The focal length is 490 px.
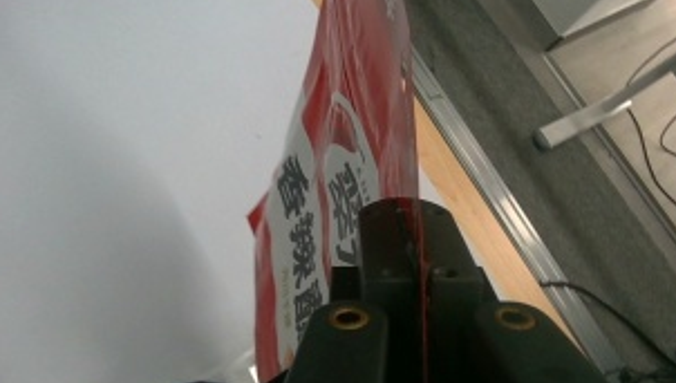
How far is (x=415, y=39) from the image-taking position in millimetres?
1491

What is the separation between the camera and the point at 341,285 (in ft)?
0.30

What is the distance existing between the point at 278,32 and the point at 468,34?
1.25 m

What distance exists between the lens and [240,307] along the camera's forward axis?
0.37 metres

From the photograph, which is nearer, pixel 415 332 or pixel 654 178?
pixel 415 332

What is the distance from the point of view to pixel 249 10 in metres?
0.47

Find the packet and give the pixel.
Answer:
(350,182)

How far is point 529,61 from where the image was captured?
5.362ft

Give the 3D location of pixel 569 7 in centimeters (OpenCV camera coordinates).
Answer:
(75.3, -59.6, 156.7)

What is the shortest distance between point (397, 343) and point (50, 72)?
0.40 meters

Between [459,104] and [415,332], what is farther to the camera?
[459,104]

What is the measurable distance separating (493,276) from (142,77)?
365 millimetres

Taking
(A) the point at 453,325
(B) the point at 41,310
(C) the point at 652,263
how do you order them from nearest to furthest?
1. (A) the point at 453,325
2. (B) the point at 41,310
3. (C) the point at 652,263

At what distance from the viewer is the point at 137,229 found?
363 mm

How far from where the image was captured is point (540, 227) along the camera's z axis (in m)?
1.39

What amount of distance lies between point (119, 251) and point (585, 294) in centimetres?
134.3

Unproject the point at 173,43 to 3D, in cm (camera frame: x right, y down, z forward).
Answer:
(-14.2, -12.8, 43.3)

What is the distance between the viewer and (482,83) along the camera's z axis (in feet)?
4.99
